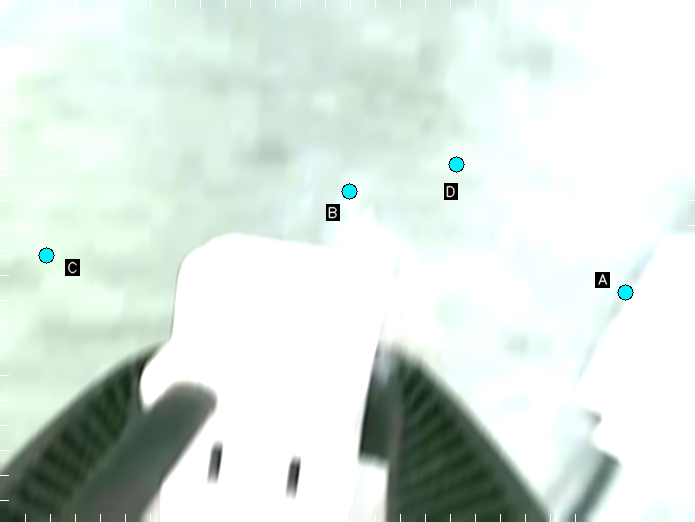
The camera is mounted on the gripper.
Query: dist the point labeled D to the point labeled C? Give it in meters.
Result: 0.105 meters
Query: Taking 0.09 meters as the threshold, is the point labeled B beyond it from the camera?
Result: yes
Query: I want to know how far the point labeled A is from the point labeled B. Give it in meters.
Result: 0.079 meters
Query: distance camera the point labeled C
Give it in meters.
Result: 0.181 meters
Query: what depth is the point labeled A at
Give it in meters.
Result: 0.207 meters
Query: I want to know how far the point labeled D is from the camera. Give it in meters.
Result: 0.197 meters
